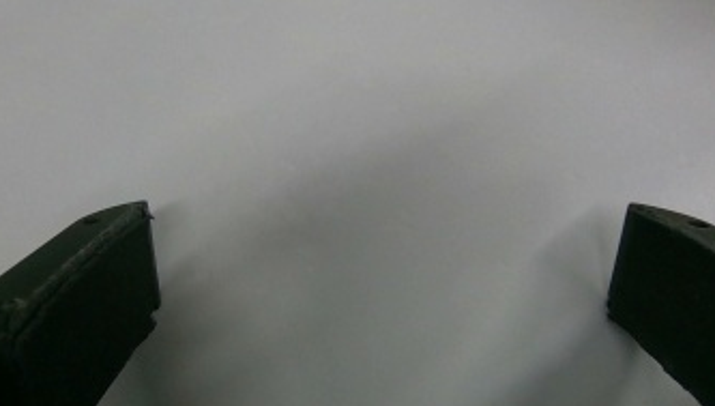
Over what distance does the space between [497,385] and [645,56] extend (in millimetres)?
99

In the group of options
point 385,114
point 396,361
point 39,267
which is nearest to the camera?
point 39,267

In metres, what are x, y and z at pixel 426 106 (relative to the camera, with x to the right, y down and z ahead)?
(0.018, -0.026, 0.124)

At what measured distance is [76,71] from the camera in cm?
12.7

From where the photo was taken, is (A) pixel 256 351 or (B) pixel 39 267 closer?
(B) pixel 39 267

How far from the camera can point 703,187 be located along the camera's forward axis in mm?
110

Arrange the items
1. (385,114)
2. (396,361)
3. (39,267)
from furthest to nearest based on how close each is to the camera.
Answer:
(385,114)
(396,361)
(39,267)

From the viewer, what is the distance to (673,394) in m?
0.09

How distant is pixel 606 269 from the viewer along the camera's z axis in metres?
0.10

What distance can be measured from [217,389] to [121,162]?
0.06m

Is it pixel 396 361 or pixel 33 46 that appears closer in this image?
pixel 396 361

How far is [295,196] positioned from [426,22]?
6.5 centimetres

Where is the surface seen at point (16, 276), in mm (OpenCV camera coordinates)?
(-45, 10, 60)

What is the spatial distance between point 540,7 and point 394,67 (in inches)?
1.93

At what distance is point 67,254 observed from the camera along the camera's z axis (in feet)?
0.21

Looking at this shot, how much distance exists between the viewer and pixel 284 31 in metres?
0.13

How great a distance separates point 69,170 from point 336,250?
2.80 inches

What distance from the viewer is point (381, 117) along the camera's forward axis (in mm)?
122

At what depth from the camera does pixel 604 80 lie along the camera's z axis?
0.419 ft

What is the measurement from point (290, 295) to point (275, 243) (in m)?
0.01

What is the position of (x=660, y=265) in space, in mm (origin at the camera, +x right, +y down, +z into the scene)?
(50, 10, 79)

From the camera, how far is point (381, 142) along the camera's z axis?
11.9cm
